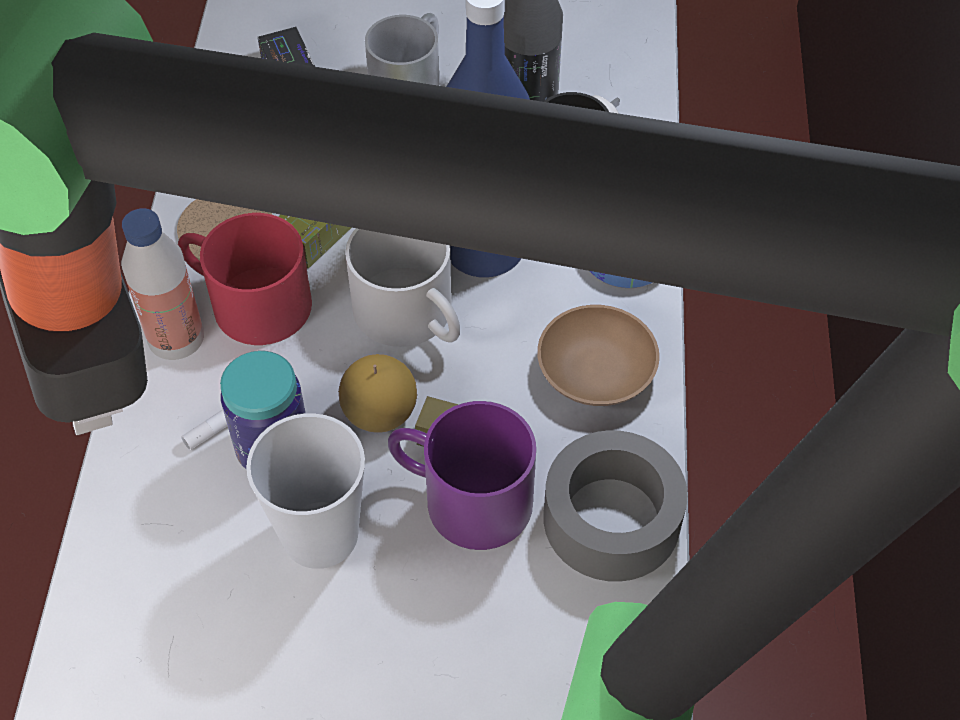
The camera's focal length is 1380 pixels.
the depth at the mug located at <400, 306> in centimetres?
=> Approx. 119.3 centimetres.
What's the depth of the bottle located at <160, 287> in this frame in centimetres?
=> Approx. 115.1 centimetres.
Estimate depth: the cup located at <309, 481>. Answer in centimetres.
=> Approx. 112.3 centimetres.
The spot at <267, 485> — depth in centimetres?
=> Approx. 108.1 centimetres.
Based on this photo, what's the distance between the cup located at <309, 481> and the spot at <249, 143> in centimetres?
=> Approx. 63.9 centimetres.
distance from camera to the spot at <337, 617> in centimetres?
=> Approx. 109.1 centimetres.
i need the depth for the spot at <579, 40>
Answer in centimetres.
=> Approx. 147.3 centimetres.
what depth is the spot at <249, 143> at
Answer in centimetres.
=> Approx. 51.2 centimetres.
